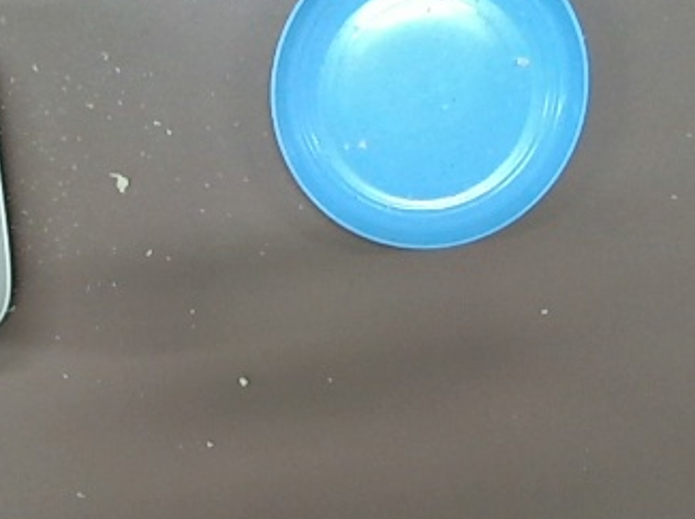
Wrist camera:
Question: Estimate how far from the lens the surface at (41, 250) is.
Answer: Looks like 578 millimetres.

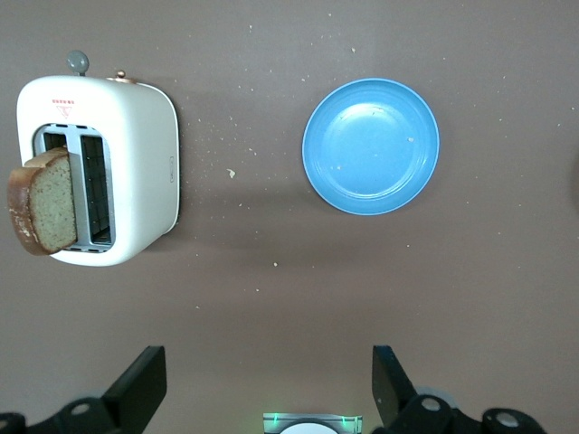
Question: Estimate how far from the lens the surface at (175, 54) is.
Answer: Looks like 504 millimetres.

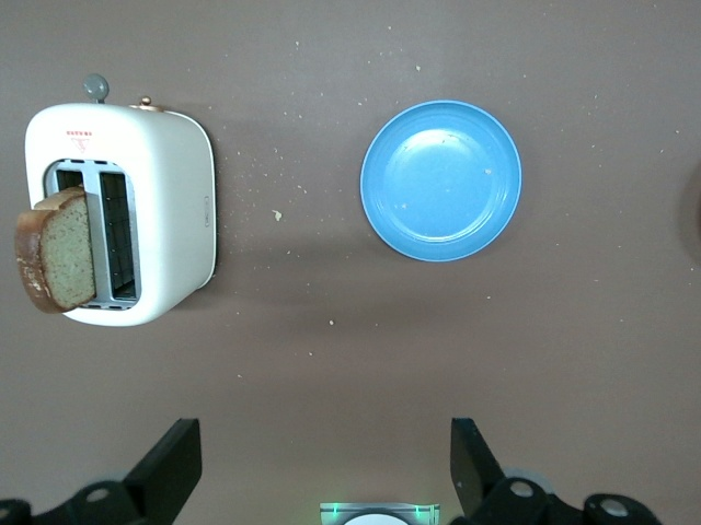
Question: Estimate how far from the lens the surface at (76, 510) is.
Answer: Looks like 98 millimetres.

